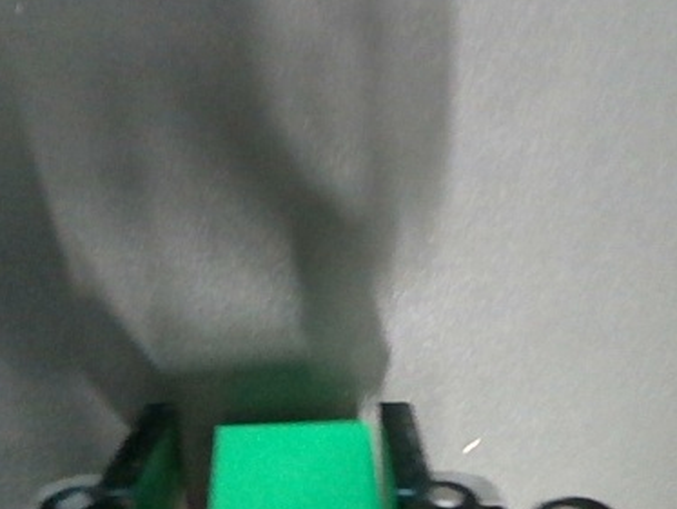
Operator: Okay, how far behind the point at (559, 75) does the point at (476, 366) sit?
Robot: 1.5 inches more distance.
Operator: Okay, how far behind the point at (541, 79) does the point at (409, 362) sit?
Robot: 1.3 inches more distance.
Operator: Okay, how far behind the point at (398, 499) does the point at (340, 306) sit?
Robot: 1.0 inches more distance.
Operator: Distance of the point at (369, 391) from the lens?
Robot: Roughly 6.5 inches from the viewpoint.
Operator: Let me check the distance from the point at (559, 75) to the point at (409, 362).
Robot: Close to 2.8 inches.
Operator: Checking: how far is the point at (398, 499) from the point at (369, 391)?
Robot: About 1.7 inches.
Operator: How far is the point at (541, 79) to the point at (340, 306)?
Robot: Looks like 2.4 inches.
